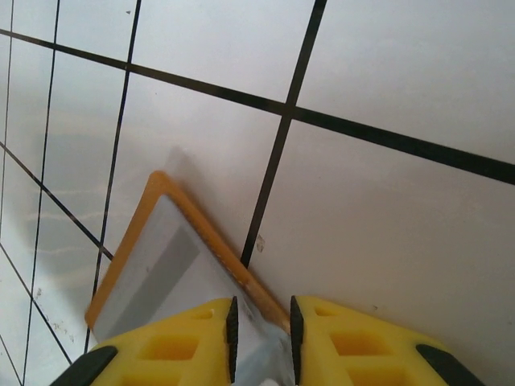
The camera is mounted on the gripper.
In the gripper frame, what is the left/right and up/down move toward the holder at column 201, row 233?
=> Left by 2.4 cm; up by 0.3 cm
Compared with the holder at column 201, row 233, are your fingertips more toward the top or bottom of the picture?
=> Bottom
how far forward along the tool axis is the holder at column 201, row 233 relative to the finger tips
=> 3.8 cm
